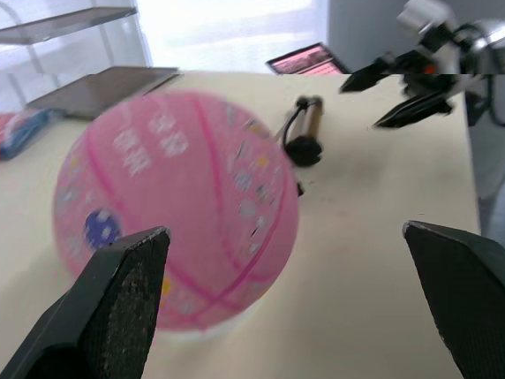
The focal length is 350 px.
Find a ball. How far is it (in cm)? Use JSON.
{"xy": [183, 161], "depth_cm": 20.0}
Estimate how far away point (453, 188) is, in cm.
39.0
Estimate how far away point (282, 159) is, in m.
0.227
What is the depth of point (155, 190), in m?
0.193
